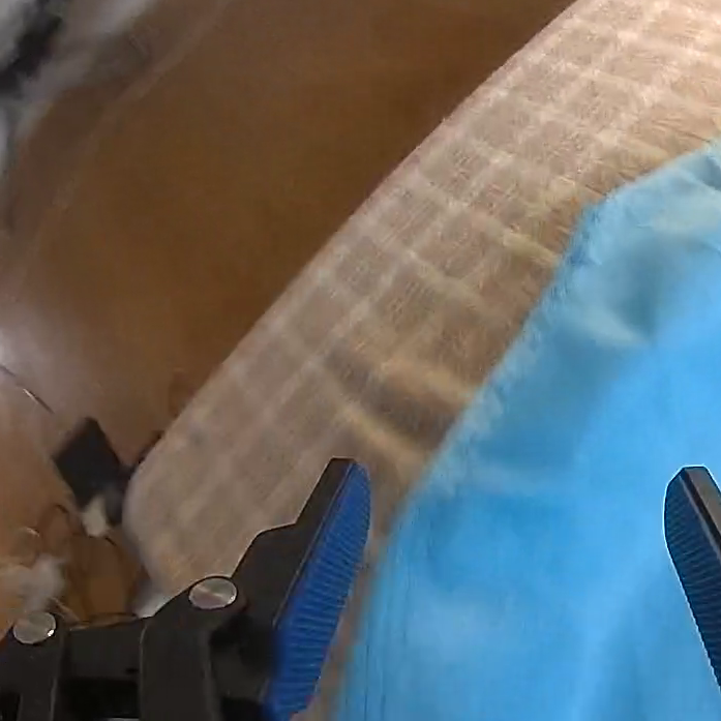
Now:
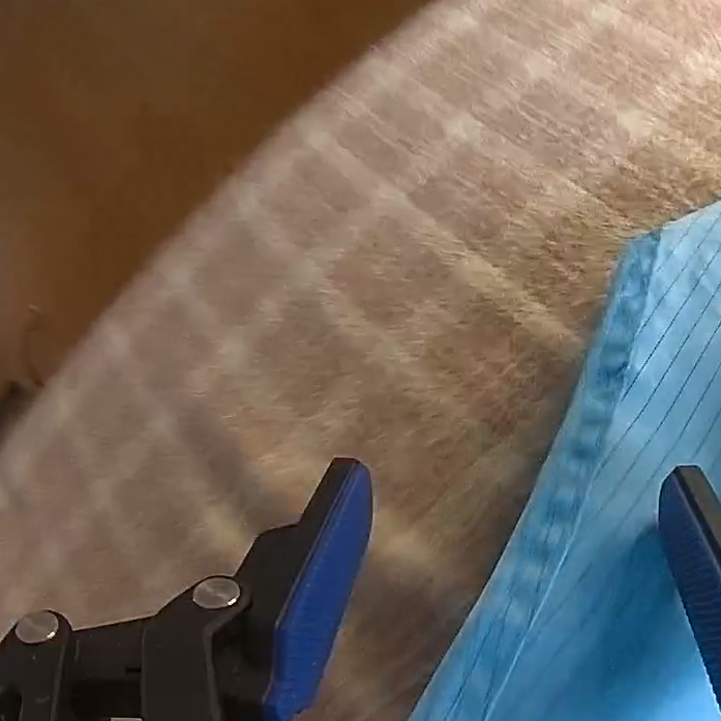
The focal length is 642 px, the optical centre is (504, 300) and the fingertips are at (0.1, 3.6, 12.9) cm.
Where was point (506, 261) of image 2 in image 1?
[530, 230]
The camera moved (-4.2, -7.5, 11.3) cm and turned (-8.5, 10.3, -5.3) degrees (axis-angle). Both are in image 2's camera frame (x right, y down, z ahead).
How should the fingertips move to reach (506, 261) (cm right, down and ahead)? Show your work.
Same point in image 1: (530, 230)
Lens distortion: small
Corrected for the turn = (530, 230) rotated by (8.5, -10.3, 5.3) degrees = (424, 128)
Disparity in y = 128 - 261 = -133 px
Pixels from centre = 128 - 300 = -172 px
Depth = (focal length * move down - pixels from centre * move ahead) / disparity = (642 * (-7.5) - (-172) * 11.3) / (-133) = (-4815 - (-1943.6)) / (-133) = -2871.4 / (-133) = 21.6 cm
Right of the camera = (x - centre x) * depth / focal length = (506 - 504) * 21.6 / 642 = 0.1 cm
Down from the camera = (y - centre y) * depth / focal length = (261 - 300) * 21.6 / 642 = -1.3 cm
Offset = (right, down, depth) - fingertips = (0.1, -1.3, 21.6) - (0.1, 3.6, 12.9) = (0.0, -4.9, 8.7) cm
Is that point where the fingertips would close? no
